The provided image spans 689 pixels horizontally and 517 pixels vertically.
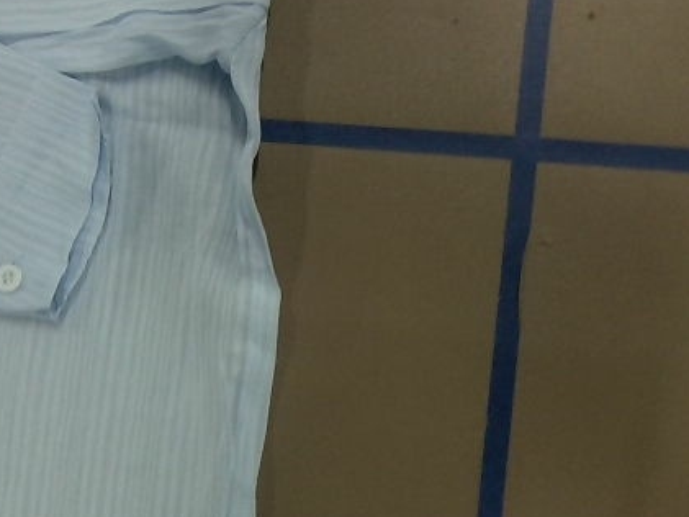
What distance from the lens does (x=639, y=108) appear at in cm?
31.0

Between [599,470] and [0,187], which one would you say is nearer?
[599,470]

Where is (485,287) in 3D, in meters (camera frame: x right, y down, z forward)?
(0.057, 0.012, 0.309)

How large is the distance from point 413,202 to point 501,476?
116mm

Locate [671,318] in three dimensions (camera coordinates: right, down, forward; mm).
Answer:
(128, 24, 301)

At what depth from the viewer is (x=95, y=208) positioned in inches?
12.73

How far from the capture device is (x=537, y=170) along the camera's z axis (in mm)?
311

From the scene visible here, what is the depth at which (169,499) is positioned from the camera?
310 millimetres

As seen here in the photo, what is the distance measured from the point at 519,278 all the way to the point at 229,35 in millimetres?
153

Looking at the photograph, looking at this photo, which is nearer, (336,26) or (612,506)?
(612,506)

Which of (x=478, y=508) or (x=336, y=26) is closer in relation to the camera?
(x=478, y=508)

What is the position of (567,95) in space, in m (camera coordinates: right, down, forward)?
(0.090, -0.066, 0.313)

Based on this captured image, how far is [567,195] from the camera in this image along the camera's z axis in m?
0.309

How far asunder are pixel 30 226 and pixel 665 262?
26.4 centimetres

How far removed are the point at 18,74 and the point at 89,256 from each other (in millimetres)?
87

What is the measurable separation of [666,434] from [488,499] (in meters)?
0.074

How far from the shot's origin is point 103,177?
0.324 meters

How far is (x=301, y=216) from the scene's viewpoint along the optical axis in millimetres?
318

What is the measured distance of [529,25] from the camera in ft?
1.042

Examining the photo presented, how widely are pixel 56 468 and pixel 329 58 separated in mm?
209

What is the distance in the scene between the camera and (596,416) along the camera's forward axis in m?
0.300
